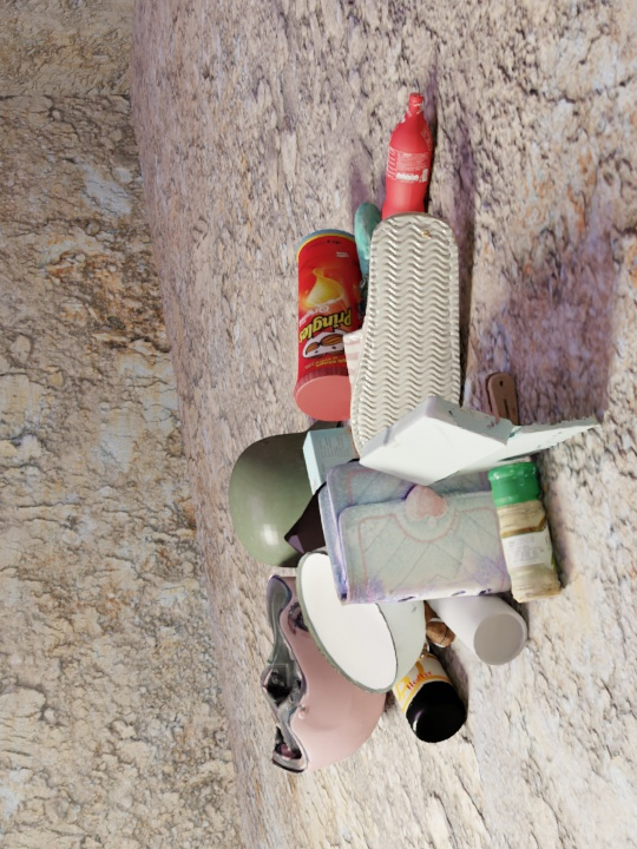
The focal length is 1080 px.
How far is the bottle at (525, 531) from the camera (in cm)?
87.7
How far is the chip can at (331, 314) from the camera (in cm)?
121.7
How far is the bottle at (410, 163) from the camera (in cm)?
104.4
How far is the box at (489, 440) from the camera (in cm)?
84.8
